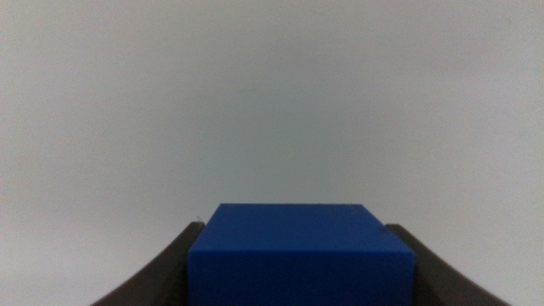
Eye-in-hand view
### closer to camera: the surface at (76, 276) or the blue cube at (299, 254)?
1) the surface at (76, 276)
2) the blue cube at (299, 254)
2

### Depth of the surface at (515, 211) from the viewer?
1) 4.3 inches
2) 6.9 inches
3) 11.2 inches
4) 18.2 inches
3

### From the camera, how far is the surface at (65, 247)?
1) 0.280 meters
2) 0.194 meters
1

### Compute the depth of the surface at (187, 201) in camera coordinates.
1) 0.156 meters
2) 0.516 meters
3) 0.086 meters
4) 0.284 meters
4

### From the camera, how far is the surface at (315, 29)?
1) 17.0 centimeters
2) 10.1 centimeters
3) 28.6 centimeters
3

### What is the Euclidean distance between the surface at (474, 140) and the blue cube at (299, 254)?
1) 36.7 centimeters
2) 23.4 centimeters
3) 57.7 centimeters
2

